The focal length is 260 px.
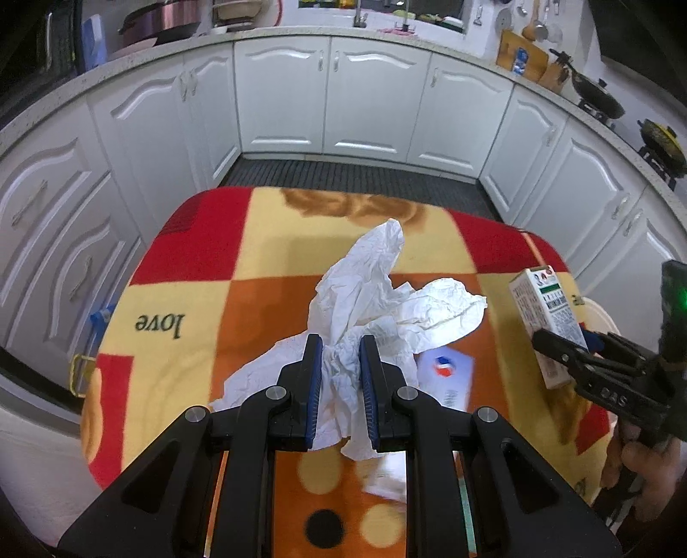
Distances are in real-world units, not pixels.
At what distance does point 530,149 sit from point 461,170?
1.622 ft

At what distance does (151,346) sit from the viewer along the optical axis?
188mm

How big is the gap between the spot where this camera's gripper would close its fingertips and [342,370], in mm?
15

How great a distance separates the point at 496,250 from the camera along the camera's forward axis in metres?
0.297

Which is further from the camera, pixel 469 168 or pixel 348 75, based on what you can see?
pixel 469 168

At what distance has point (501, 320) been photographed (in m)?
0.235

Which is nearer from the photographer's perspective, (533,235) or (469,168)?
(533,235)

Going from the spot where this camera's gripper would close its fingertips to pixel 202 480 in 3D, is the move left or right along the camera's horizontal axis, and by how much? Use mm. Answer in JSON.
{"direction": "left", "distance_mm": 36}

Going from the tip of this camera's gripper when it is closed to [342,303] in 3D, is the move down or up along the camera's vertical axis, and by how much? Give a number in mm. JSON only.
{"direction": "up", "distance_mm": 23}

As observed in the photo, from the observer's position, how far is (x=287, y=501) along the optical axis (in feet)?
0.433

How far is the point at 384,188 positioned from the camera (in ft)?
4.099

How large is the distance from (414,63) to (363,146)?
0.531m

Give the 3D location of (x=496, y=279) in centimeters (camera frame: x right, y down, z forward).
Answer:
(17.9, -0.2, 26.7)

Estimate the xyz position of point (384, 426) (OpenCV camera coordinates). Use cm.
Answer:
(1.3, 4.2, 6.7)

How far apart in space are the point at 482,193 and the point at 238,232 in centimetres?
147.3

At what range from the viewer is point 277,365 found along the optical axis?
0.130 m

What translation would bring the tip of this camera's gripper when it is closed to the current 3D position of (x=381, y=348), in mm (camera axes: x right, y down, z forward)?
(20, -3, -10)

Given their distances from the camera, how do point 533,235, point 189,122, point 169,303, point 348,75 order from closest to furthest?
point 169,303 → point 533,235 → point 189,122 → point 348,75

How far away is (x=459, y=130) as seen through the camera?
44.23 inches

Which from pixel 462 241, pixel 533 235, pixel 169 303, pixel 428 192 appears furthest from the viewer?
pixel 428 192

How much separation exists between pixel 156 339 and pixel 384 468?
0.703 ft

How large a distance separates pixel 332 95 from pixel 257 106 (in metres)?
0.378

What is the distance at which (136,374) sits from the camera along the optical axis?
0.557ft

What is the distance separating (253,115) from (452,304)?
1393 millimetres

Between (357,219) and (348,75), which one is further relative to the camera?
(348,75)

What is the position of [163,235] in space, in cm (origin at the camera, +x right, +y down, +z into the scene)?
(-21.5, -5.5, 26.8)

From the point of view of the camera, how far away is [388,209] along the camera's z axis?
1.040 feet
